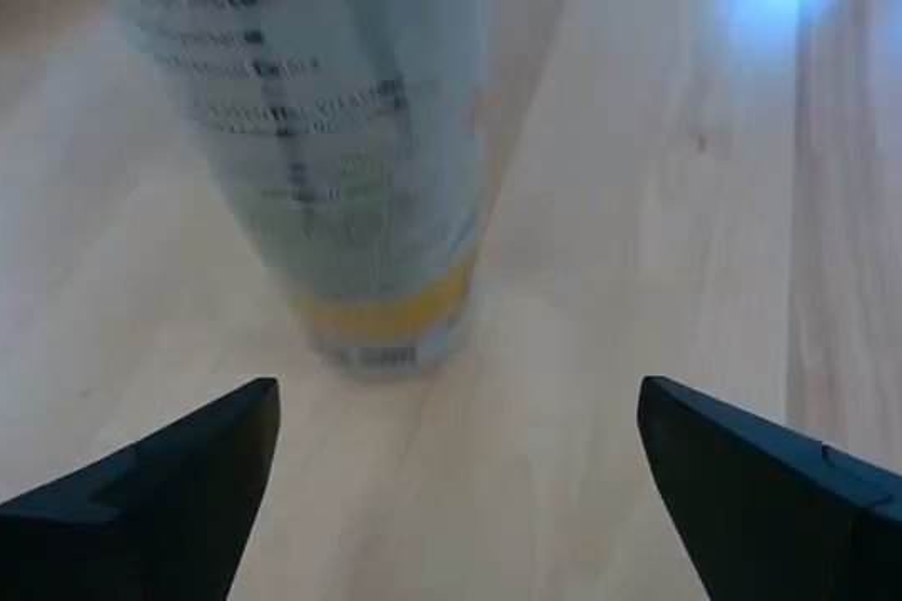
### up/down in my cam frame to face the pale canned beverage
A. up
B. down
A

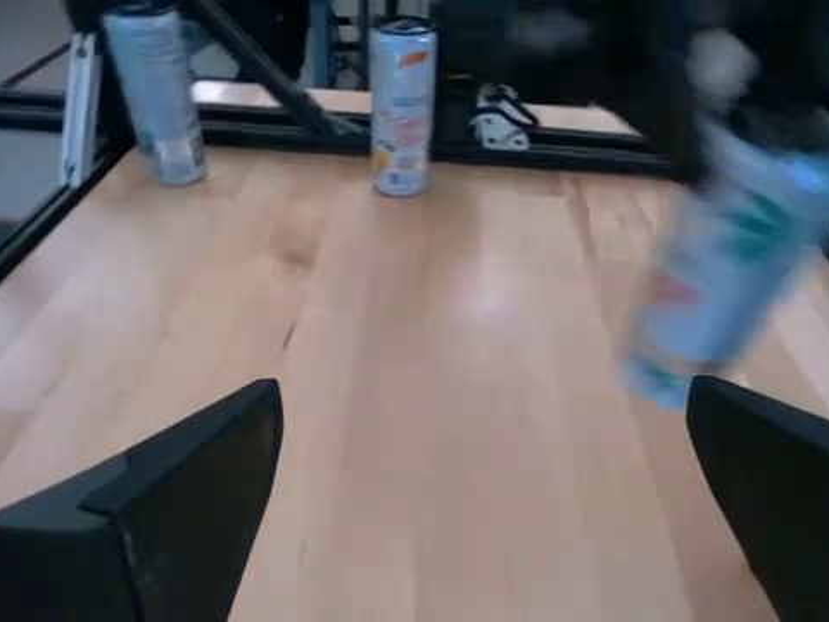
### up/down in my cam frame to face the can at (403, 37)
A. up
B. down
A

